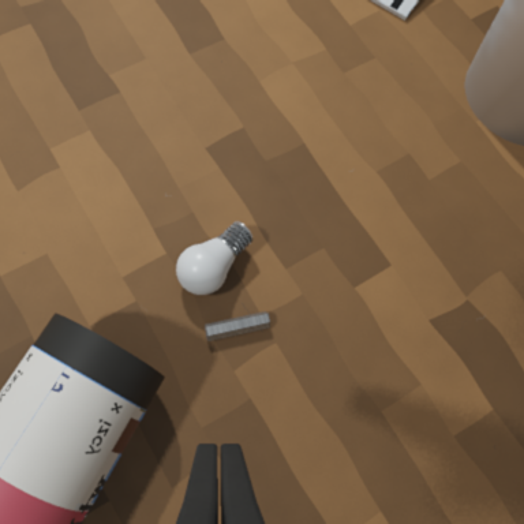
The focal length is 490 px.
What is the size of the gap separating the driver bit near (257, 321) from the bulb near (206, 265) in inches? 0.6 inches
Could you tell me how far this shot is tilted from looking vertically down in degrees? 21°
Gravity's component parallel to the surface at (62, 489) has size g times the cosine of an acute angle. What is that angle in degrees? 51°
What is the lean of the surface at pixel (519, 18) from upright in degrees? 6°
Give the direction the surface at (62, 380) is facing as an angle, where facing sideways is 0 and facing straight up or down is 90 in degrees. 84°
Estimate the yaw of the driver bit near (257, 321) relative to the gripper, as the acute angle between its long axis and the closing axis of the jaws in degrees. 13°
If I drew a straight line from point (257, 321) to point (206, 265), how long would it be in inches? 1.5 inches
